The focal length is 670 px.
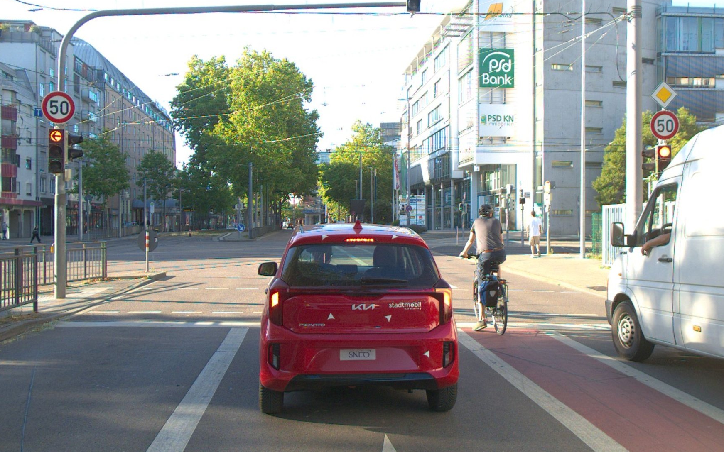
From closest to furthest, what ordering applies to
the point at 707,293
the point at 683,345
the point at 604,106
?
the point at 707,293, the point at 683,345, the point at 604,106

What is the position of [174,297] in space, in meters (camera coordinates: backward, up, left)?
(-13.36, -1.35, 3.72)

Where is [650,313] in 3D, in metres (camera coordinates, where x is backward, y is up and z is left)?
(-7.44, -0.93, -3.21)

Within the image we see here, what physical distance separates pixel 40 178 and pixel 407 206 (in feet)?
146

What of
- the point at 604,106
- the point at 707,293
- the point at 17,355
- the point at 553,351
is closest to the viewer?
the point at 707,293

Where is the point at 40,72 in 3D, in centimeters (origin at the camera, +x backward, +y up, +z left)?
(-7782, 1692, 3711)

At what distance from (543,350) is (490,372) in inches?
63.0

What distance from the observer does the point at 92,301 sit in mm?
12693

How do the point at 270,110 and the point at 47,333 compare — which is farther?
the point at 270,110

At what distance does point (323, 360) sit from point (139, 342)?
434 centimetres

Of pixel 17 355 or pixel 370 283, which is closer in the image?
pixel 370 283

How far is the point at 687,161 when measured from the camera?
6919 mm

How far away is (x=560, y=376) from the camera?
6861 millimetres

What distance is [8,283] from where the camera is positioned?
974 cm

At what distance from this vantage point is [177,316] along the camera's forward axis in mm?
10914

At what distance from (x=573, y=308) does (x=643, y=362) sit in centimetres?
480

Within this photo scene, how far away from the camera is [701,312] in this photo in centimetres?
641

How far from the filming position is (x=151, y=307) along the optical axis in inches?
465

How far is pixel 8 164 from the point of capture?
67793mm

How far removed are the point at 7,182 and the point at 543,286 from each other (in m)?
65.4

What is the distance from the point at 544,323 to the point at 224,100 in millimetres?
73433

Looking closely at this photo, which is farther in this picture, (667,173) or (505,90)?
(505,90)

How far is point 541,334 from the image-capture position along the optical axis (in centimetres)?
945
